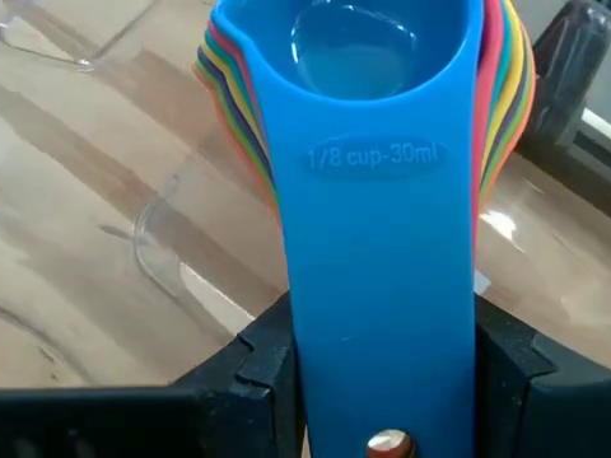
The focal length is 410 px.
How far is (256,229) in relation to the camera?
0.194 metres

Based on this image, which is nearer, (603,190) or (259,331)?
(259,331)

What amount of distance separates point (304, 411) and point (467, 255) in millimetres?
43

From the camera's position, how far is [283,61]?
82mm

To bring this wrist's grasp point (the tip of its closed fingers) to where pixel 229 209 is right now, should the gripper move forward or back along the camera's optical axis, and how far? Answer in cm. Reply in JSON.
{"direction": "forward", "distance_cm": 8.8}

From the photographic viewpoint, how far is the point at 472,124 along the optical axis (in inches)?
2.83

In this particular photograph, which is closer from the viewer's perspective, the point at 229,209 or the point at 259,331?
the point at 259,331

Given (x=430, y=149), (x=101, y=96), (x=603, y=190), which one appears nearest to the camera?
(x=430, y=149)

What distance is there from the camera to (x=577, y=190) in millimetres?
188

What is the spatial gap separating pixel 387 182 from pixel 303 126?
0.017 metres

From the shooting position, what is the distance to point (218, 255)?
192mm

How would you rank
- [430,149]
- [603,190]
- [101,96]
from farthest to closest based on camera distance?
[101,96]
[603,190]
[430,149]

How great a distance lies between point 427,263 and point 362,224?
0.045 feet

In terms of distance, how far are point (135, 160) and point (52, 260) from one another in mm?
58

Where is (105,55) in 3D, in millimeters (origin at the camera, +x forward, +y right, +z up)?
(217, -101, 88)

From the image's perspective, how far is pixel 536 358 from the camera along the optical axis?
2.48 inches

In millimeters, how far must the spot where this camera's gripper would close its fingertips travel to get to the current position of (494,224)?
111

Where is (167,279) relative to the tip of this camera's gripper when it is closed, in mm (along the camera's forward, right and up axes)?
(82, -80, -4)

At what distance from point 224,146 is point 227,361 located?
0.151 metres

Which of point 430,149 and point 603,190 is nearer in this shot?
point 430,149

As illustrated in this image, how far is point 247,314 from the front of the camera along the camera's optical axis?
0.185 meters

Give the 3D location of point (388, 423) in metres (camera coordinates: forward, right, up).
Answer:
(0.079, 0.016, -0.037)

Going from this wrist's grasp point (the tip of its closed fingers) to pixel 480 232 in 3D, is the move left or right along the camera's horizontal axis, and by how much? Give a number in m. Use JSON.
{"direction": "right", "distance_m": 0.064}

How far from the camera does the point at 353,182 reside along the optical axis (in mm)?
71

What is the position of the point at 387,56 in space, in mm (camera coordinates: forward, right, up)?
(80, 16, 34)

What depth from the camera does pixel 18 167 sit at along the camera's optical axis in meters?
0.205
